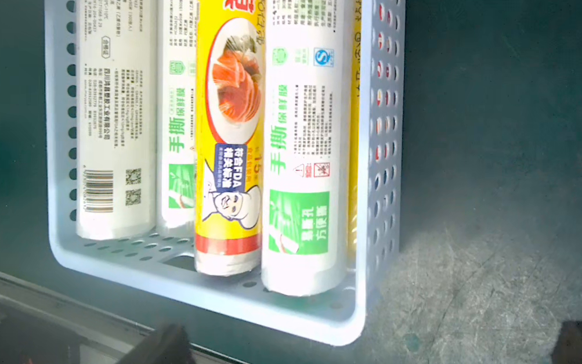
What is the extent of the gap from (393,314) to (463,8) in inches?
7.85

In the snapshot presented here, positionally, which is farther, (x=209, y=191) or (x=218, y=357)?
(x=218, y=357)

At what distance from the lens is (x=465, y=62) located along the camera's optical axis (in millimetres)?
228

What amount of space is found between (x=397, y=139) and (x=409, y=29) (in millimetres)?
70

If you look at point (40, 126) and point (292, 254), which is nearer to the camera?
point (292, 254)

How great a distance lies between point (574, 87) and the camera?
197 mm

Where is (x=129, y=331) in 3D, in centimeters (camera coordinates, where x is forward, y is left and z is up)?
(43.5, 15.0, -13.1)

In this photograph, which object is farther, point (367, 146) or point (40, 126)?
point (40, 126)

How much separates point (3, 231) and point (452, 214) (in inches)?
20.48

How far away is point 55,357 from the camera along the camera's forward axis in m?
0.481

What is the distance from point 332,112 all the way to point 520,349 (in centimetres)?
18.2

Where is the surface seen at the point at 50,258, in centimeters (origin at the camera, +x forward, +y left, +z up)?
(49.0, 25.2, -7.2)

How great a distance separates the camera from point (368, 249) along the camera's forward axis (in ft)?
0.650

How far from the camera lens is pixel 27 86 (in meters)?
0.477

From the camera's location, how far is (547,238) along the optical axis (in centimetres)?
21.7

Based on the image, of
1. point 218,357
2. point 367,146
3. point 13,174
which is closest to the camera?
point 367,146

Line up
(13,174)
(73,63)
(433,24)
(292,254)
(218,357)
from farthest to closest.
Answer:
(13,174)
(218,357)
(73,63)
(433,24)
(292,254)

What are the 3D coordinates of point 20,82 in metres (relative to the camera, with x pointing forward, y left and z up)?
(0.484, 0.292, 0.108)

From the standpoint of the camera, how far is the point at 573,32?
19.3cm

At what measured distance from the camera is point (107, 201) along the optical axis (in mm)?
295

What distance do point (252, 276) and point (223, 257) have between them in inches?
0.96

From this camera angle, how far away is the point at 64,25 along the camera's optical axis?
1.010ft

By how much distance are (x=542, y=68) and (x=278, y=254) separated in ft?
0.597
